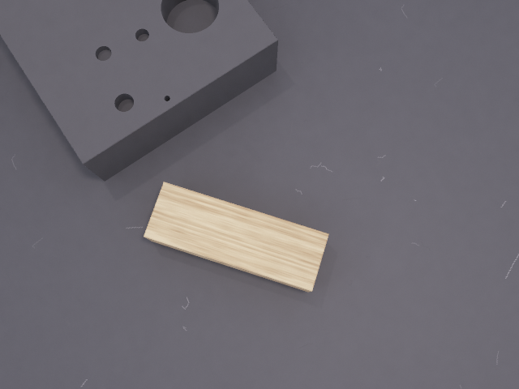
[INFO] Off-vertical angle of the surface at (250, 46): 90°
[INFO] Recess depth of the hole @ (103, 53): 0.6 centimeters
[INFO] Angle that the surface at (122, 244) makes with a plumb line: 90°
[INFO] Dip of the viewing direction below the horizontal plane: 78°
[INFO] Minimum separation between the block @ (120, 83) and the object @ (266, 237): 4.0 centimeters
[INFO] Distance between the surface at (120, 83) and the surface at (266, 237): 16.9 centimeters
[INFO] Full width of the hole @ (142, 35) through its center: 1.1 centimeters
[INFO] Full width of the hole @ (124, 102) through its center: 1.5 centimeters
